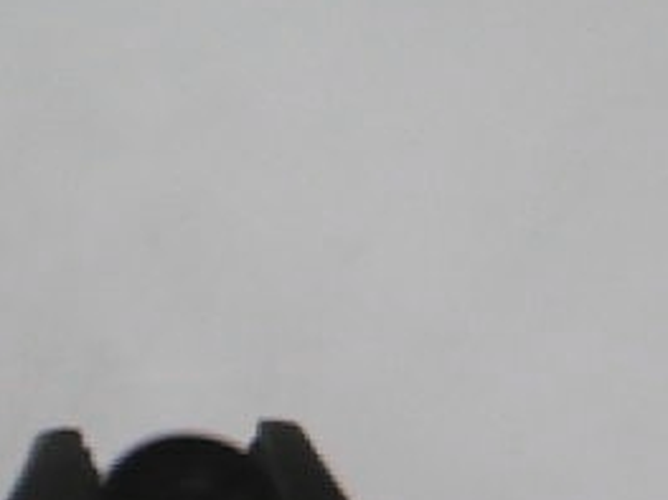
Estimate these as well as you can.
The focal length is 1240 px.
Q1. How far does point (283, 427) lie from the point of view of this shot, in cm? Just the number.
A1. 12.3

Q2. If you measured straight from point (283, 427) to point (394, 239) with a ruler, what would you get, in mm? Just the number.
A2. 278

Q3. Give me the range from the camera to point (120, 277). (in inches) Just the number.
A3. 16.6

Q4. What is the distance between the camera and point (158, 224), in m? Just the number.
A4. 0.432

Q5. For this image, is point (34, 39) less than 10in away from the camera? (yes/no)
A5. No.

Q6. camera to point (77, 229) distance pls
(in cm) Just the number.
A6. 44.2

